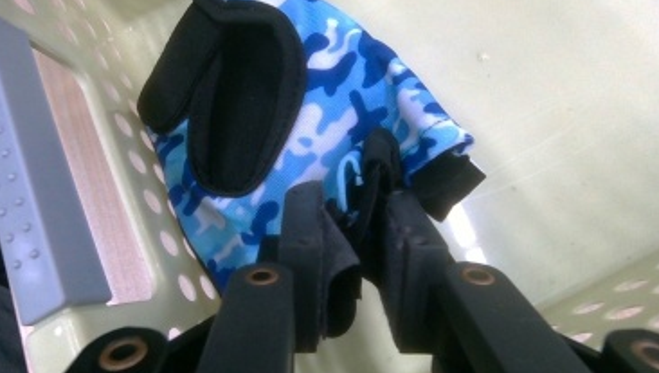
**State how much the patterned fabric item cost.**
I can't tell its price from the photo.

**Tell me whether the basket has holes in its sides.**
Yes, it does.

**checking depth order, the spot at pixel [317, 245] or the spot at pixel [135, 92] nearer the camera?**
the spot at pixel [317, 245]

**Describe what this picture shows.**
A black gripper is at a blue, white and black camouflage-patterned fabric item inside a cream plastic basket with perforated sides.

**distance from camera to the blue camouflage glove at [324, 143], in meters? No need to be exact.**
0.10m

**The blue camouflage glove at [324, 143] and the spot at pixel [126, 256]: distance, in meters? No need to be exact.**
0.06m

